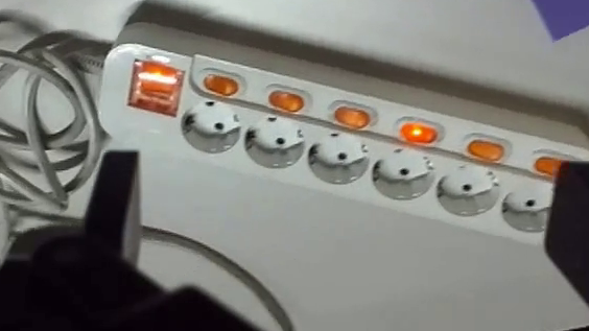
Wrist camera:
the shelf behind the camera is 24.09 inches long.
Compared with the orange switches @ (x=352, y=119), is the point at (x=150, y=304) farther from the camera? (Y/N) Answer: N
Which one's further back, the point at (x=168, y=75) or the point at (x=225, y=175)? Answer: the point at (x=225, y=175)
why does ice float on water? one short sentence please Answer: ice floats because it's less dense than liquid water.
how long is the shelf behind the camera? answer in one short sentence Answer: the shelf behind the camera is 24.09 inches long.
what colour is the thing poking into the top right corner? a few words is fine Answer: purple
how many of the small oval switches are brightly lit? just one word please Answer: one
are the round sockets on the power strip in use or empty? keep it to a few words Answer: empty, nothing plugged in
